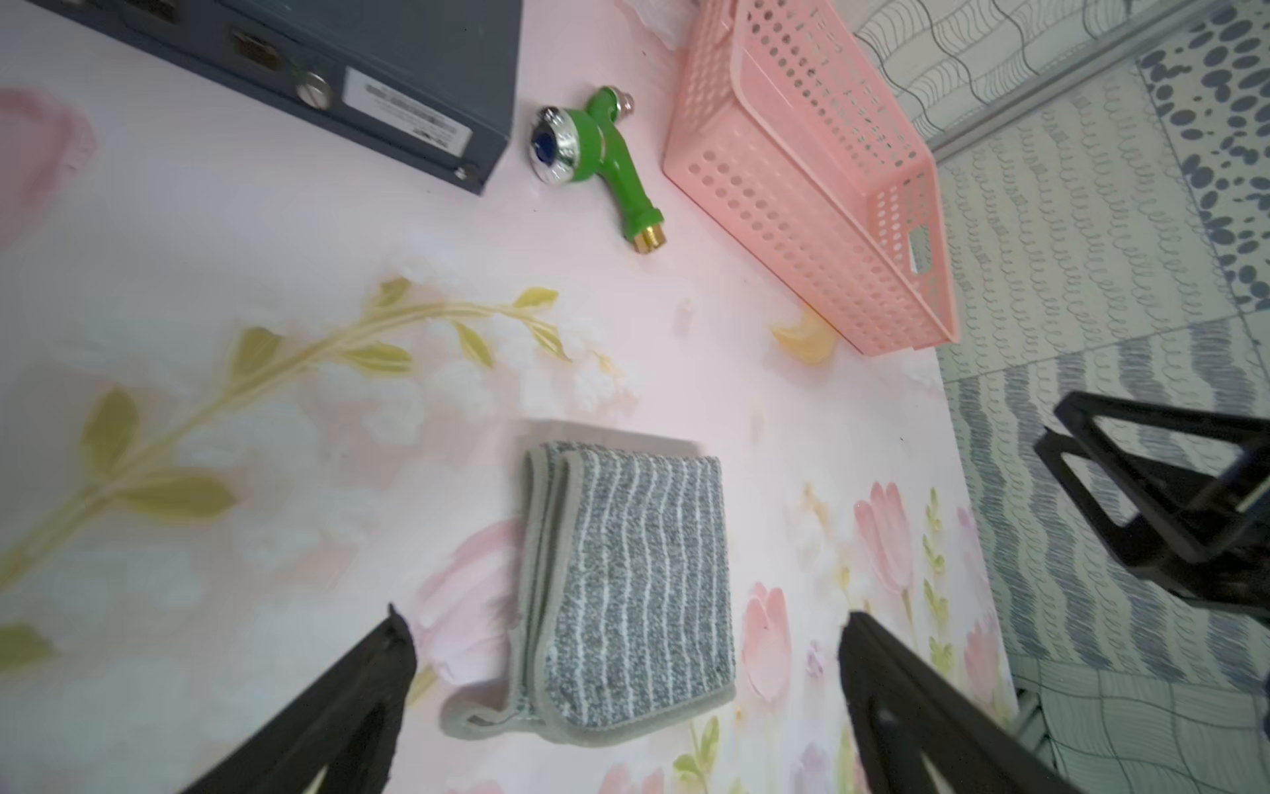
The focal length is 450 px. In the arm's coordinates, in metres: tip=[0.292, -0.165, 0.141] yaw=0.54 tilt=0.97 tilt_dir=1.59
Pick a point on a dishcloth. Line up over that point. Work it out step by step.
Dishcloth: at (619, 635)
Spot straight below the gripper: (453, 592)
Error right in the picture ≈ 0.078 m
Error up in the picture ≈ -0.021 m
Picture right, in the arm's axes = (cos(yaw), sin(yaw)) = (cos(0.54), sin(0.54)) = (0.858, 0.514)
Picture up, in the arm's axes = (-sin(yaw), cos(yaw)) = (-0.514, 0.858)
Move = error right × picture right + error up × picture up = 0.078 × (0.858, 0.514) + (-0.021) × (-0.514, 0.858) = (0.078, 0.022) m
Goal = tip + move = (0.292, -0.165) + (0.078, 0.022) = (0.370, -0.143) m
Length of the move = √(0.078² + 0.022²) = 0.081 m
Lined up before the move (within 0.02 m)? 0.081 ≥ 0.02, so no
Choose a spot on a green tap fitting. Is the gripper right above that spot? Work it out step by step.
Green tap fitting: at (575, 141)
Spot straight below the gripper: (453, 592)
Error right in the picture ≈ 0.028 m
Error up in the picture ≈ 0.219 m
Picture right, in the arm's axes = (cos(yaw), sin(yaw)) = (cos(0.54), sin(0.54)) = (0.858, 0.514)
Picture up, in the arm's axes = (-sin(yaw), cos(yaw)) = (-0.514, 0.858)
Move = error right × picture right + error up × picture up = 0.028 × (0.858, 0.514) + 0.219 × (-0.514, 0.858) = (-0.089, 0.202) m
Goal = tip + move = (0.292, -0.165) + (-0.089, 0.202) = (0.203, 0.037) m
Length of the move = √((-0.089)² + 0.202²) = 0.221 m
Lined up (within 0.02 m)? 0.221 ≥ 0.02, so no
